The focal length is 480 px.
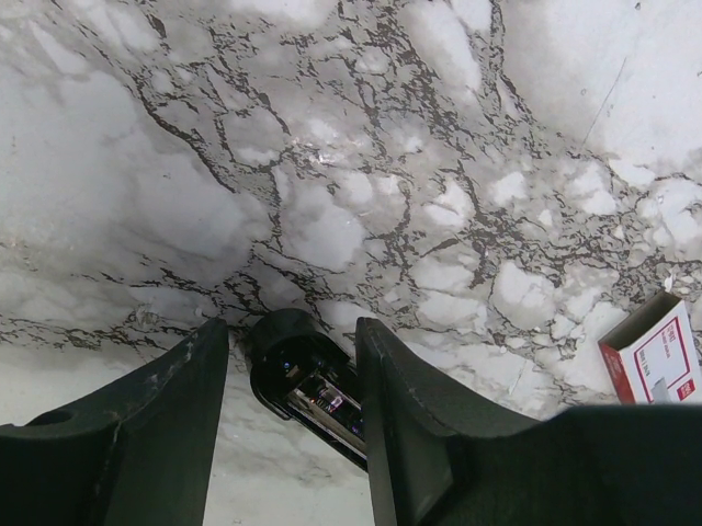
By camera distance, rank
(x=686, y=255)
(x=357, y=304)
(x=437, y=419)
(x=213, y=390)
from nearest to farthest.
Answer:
(x=437, y=419), (x=213, y=390), (x=357, y=304), (x=686, y=255)

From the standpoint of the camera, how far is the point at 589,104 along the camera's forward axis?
175 mm

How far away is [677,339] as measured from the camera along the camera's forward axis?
9.02 inches

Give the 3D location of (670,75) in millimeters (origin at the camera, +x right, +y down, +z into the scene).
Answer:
(119, -70, 185)

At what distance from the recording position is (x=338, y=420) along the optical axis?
0.14m

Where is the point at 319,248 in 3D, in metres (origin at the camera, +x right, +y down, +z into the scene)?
(-0.010, -0.005, 0.154)

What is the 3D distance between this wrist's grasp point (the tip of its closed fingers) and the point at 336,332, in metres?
0.02

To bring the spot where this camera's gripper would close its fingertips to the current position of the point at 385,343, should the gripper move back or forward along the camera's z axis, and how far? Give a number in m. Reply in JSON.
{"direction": "back", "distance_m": 0.031}

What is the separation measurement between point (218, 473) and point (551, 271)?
151mm

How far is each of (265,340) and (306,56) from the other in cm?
8.1

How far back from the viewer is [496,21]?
150 mm

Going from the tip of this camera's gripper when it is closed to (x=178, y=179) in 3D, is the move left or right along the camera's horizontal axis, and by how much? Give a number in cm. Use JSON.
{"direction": "left", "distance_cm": 3.0}

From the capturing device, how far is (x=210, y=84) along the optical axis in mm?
124

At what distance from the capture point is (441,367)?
19.3 centimetres

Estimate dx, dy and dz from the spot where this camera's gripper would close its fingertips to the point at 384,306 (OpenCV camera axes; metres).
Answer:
(0.030, -0.005, 0.023)

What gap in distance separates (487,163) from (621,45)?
6.3 cm

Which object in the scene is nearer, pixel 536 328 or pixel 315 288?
pixel 315 288

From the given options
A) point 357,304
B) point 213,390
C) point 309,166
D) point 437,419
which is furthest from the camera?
point 357,304

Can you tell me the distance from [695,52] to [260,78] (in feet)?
0.54

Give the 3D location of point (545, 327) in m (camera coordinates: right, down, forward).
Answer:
(0.082, 0.027, 0.208)

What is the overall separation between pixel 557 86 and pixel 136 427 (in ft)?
0.54

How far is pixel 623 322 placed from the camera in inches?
8.89

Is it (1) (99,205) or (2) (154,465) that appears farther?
(1) (99,205)

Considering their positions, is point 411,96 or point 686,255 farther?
point 686,255

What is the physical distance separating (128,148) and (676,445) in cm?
12.7

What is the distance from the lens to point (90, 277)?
12.9 centimetres

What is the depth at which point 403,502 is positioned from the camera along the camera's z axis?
81 mm
